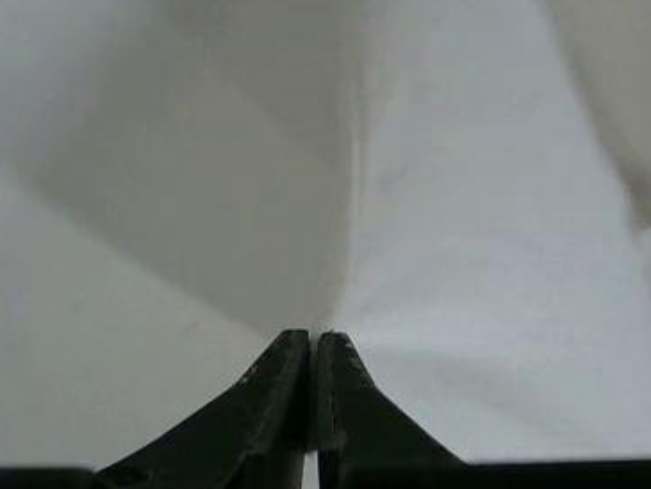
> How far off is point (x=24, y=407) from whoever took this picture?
approx. 27.0 centimeters
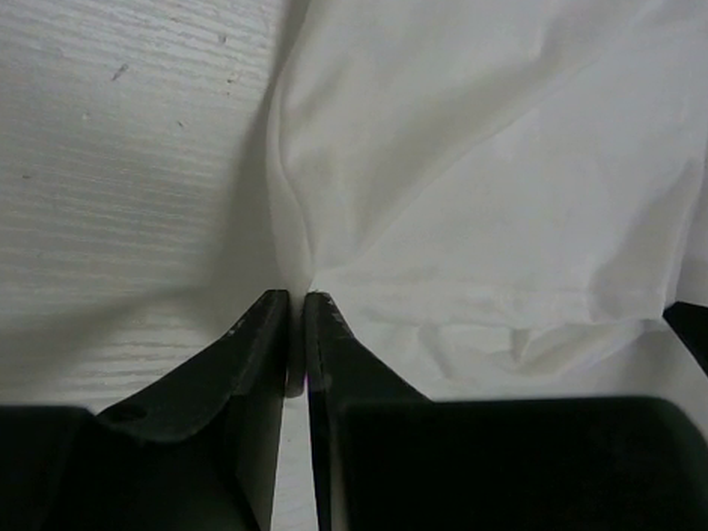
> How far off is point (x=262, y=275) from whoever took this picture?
approx. 17.4 centimeters
